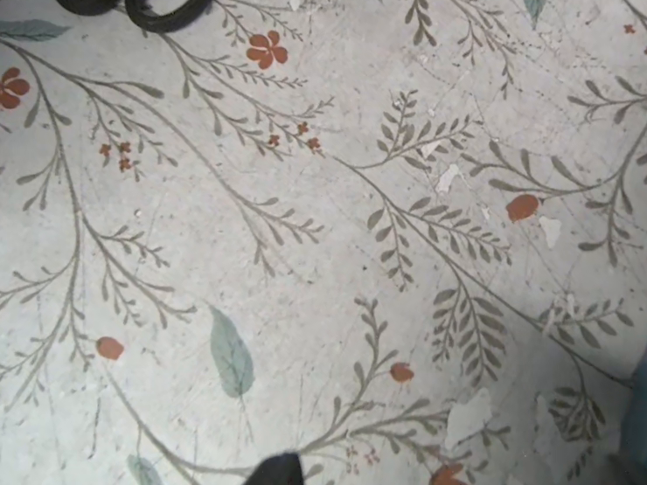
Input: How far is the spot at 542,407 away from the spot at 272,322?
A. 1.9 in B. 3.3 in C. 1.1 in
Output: B
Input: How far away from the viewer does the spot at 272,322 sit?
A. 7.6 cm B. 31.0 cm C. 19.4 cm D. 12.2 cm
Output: C
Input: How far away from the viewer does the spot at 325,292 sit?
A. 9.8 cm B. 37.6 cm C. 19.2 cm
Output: C
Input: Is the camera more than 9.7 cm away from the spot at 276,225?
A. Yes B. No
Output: A
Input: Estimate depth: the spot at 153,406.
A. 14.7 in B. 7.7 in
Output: B
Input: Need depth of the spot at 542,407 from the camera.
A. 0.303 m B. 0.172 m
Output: B
